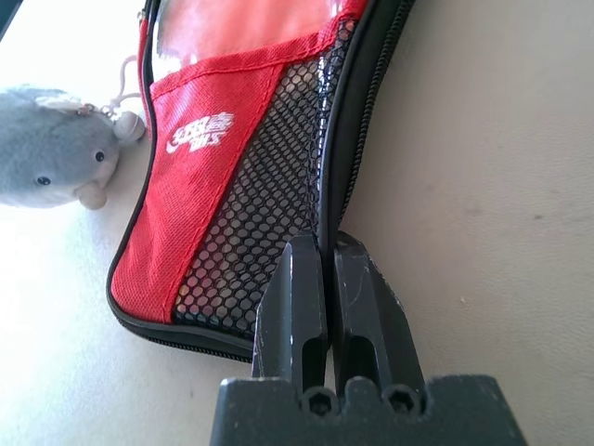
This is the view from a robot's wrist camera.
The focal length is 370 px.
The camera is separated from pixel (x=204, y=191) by 140 mm.
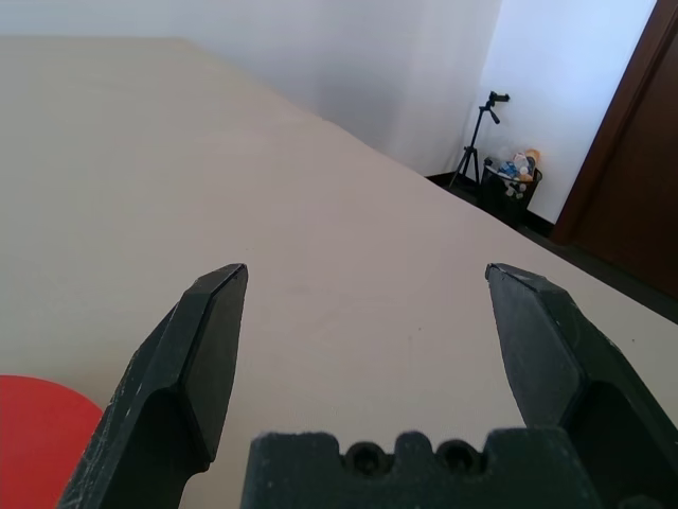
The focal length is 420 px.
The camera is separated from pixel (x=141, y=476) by 63 mm.
